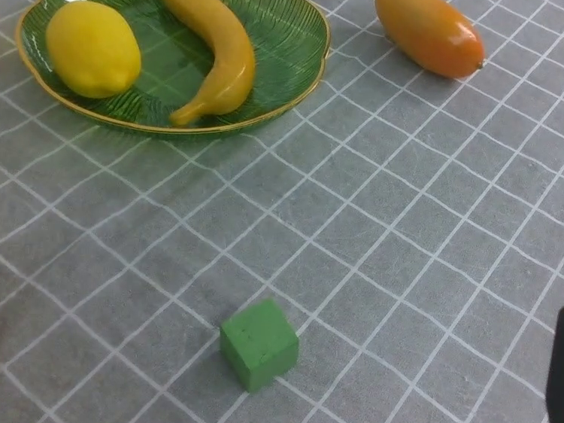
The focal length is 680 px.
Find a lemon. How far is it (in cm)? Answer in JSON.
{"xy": [92, 44], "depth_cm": 50.4}
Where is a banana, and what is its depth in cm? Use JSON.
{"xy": [196, 7], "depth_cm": 58.4}
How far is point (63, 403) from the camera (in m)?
0.39
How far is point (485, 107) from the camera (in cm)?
59.5
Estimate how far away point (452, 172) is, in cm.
53.7
